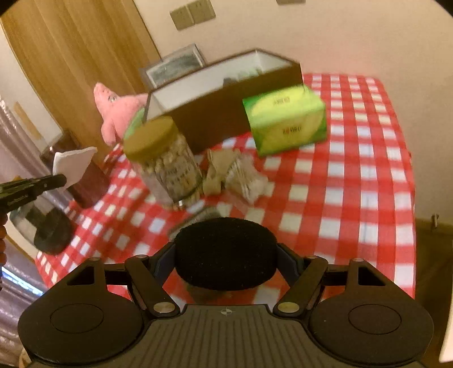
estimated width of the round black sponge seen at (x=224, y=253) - 6 cm
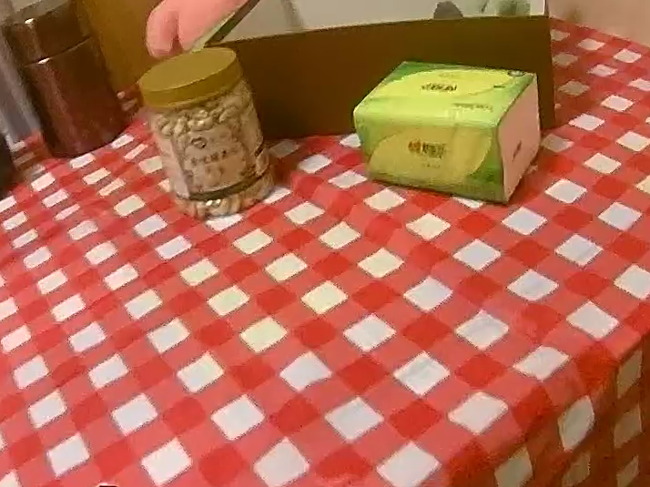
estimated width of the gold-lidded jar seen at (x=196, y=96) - 9 cm
